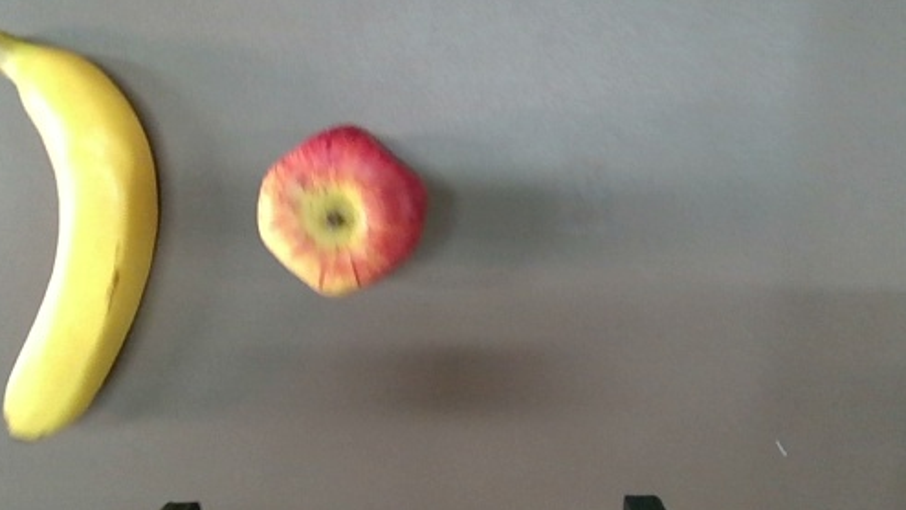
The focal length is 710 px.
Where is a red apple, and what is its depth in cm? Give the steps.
Position in the image: (340, 206)
Opposite edges: (281, 159), (400, 263)
Span in pixels = √((400 - 281)² + (263 - 159)²) = 158 px
True span ≈ 6.3 cm
Depth = focal length × true span / span in pixels = 710 × 6.3 / 158 = 28.3 cm
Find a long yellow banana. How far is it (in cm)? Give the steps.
Position in the image: (87, 127)
Opposite edges: (56, 49), (90, 403)
Span in pixels = √((90 - 56)² + (403 - 49)²) = 356 px
True span ≈ 16.6 cm
Depth = focal length × true span / span in pixels = 710 × 16.6 / 356 = 33.1 cm
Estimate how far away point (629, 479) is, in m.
0.358
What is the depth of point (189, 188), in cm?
34.0
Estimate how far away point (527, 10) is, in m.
0.319
